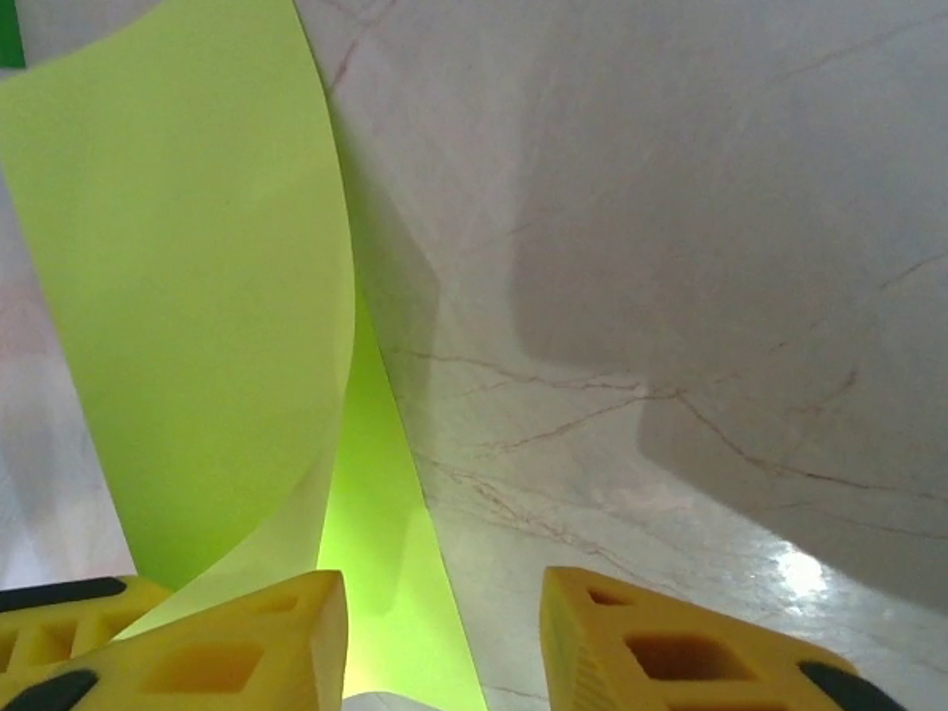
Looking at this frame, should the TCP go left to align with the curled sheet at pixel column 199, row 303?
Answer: yep
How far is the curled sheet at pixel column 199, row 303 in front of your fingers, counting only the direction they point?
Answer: ~9.2 cm
